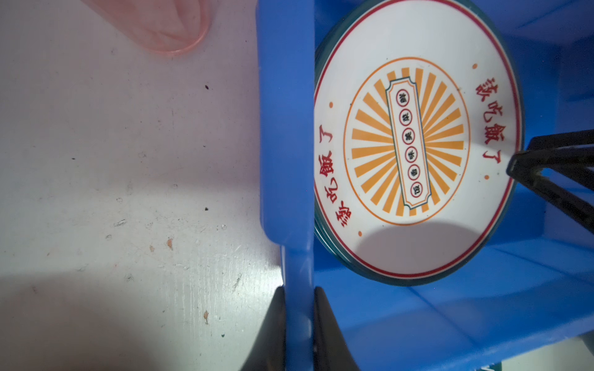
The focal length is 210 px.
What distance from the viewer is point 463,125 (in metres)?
0.178

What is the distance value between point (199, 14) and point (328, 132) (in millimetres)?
120

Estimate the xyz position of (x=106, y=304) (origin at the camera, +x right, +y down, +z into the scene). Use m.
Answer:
(-0.138, 0.082, 0.149)

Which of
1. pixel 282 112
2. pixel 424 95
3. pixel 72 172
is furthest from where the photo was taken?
pixel 424 95

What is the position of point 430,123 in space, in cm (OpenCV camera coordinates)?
(10.8, -4.5, 17.0)

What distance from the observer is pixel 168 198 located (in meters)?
0.153

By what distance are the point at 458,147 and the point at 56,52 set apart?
29.7cm

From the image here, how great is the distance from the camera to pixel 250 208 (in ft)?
0.553

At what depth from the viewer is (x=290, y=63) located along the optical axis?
7.3 cm

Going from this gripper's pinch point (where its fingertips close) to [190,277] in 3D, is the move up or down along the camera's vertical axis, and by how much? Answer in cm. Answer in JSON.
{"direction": "down", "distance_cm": 1.9}

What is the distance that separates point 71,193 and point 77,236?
0.027m

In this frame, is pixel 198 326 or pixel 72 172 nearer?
pixel 72 172

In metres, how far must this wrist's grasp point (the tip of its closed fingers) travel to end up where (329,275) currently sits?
0.090

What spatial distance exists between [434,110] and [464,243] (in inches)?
4.25

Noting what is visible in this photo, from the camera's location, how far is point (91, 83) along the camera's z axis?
13.6 centimetres

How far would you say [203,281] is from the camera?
0.165 meters

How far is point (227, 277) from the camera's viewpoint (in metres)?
0.169

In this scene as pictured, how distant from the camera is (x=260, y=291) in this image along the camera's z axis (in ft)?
0.581

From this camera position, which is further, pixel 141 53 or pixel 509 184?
pixel 509 184

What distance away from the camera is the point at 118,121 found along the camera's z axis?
141 mm

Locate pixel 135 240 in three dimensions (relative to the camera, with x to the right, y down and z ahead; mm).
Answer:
(-118, 40, 150)

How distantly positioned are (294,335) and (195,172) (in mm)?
124

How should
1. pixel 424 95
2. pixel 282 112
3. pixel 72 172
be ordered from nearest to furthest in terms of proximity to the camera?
pixel 282 112 → pixel 72 172 → pixel 424 95

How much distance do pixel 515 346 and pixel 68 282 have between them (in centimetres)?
28.4

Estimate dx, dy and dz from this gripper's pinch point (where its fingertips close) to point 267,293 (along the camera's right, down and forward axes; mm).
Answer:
(-26, 39, 85)

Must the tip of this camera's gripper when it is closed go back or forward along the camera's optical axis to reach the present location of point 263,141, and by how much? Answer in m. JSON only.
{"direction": "back", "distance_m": 0.019}
